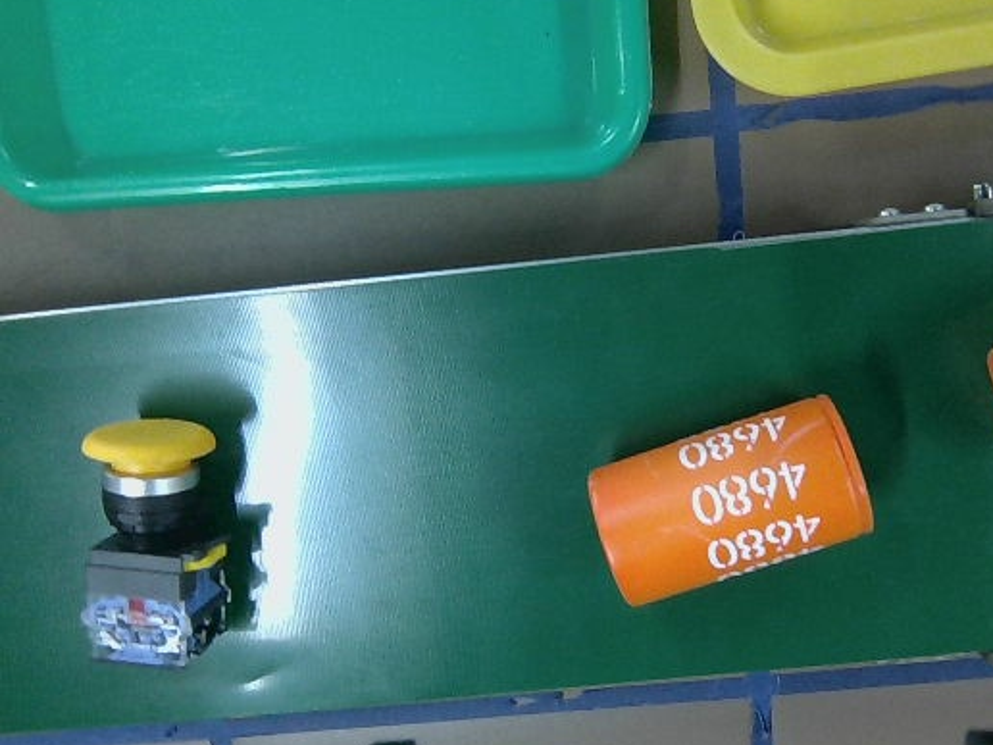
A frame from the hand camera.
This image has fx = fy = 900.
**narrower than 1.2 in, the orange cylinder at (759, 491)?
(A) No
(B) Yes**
A

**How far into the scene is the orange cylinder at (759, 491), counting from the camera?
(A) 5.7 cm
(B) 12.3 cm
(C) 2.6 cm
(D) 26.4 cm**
D

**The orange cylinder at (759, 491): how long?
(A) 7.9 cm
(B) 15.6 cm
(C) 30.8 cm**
A

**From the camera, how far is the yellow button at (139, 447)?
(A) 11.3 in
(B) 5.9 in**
A

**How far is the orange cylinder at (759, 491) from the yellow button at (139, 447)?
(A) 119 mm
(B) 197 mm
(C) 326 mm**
B

